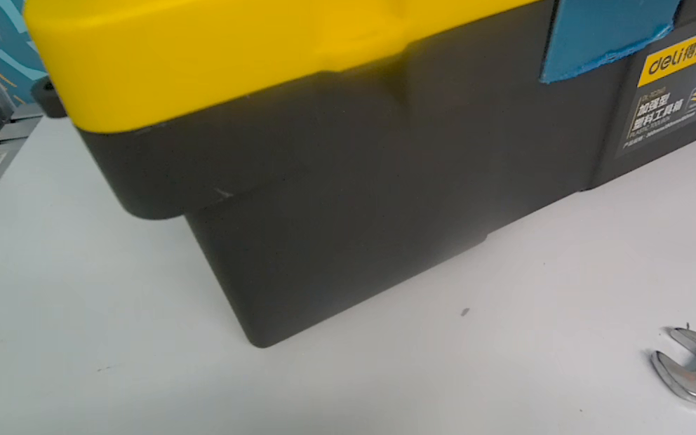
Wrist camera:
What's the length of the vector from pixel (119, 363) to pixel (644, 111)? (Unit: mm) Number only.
282

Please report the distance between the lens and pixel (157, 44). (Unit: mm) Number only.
109

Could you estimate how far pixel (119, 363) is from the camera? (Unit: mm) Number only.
229

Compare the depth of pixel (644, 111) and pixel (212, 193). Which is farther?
pixel (644, 111)

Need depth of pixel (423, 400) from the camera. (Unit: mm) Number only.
198

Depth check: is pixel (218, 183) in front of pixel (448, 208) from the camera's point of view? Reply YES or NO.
YES.

